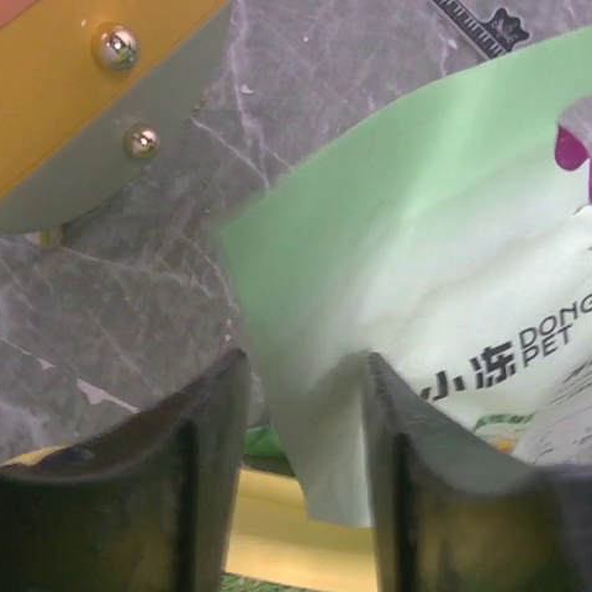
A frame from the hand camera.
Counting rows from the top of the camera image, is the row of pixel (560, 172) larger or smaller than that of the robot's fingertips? smaller
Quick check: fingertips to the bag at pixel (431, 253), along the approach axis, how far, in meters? about 0.025 m
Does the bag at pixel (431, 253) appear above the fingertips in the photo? yes
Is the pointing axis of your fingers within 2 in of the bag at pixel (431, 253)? yes
